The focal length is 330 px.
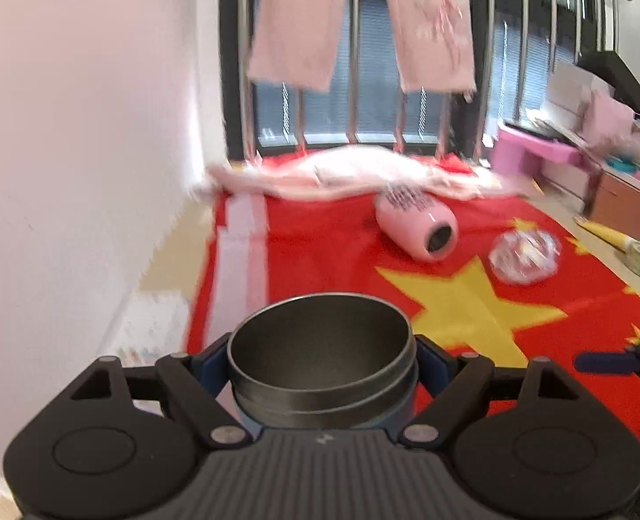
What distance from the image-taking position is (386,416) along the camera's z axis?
0.355 feet

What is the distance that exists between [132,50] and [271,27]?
0.331 metres

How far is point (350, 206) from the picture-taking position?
53.5 cm

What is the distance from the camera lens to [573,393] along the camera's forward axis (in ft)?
0.214

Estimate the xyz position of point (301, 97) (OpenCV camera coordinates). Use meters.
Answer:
(-0.045, -0.377, 0.705)

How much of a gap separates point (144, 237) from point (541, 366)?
0.473m

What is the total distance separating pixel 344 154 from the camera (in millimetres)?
724

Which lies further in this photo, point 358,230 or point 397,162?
point 397,162

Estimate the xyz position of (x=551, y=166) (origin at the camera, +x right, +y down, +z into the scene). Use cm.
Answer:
(59.9, -24.3, 67.8)

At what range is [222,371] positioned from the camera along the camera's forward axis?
0.126m

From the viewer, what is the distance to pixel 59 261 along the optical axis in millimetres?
223

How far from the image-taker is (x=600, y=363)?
0.163 m

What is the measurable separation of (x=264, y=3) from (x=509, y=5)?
70.8 cm

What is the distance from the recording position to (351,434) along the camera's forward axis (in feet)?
0.198

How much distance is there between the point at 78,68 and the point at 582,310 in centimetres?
63.3

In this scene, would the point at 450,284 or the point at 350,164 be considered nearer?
the point at 450,284

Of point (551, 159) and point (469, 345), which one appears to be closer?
point (469, 345)

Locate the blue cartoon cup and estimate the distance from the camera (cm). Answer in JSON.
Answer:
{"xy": [322, 363], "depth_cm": 16.4}
